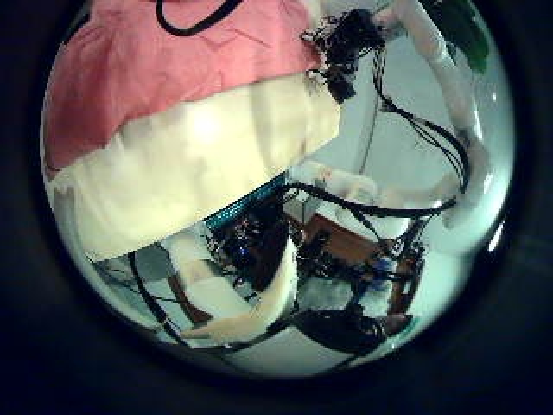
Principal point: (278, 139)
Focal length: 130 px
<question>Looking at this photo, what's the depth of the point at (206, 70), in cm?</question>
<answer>16.9 centimetres.</answer>
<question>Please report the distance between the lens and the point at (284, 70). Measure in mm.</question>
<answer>306 millimetres.</answer>
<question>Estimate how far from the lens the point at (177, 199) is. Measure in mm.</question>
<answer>192 millimetres.</answer>
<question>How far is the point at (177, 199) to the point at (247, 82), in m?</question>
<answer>0.265 metres.</answer>
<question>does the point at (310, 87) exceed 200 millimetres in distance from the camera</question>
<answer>Yes.</answer>
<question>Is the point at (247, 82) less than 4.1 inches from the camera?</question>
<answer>No.</answer>
